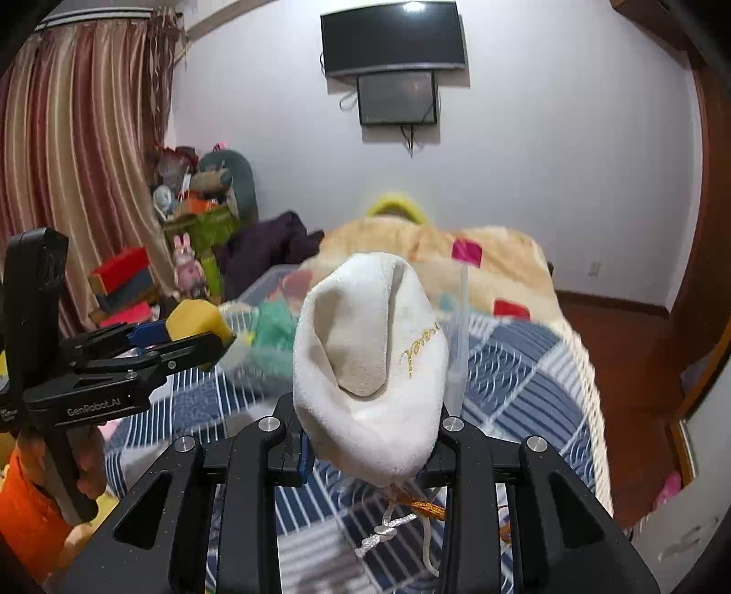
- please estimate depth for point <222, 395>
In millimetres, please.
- Point <222, 395> sits about 285 millimetres away.
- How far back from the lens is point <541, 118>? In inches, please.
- It's roughly 38.4 inches from the lens.
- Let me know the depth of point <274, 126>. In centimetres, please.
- Approximately 140.8 centimetres.
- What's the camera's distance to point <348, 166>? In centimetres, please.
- Approximately 144.6 centimetres.
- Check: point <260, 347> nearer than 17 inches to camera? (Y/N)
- Y
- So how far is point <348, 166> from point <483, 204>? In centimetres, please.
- About 76.8 centimetres, straight-line.
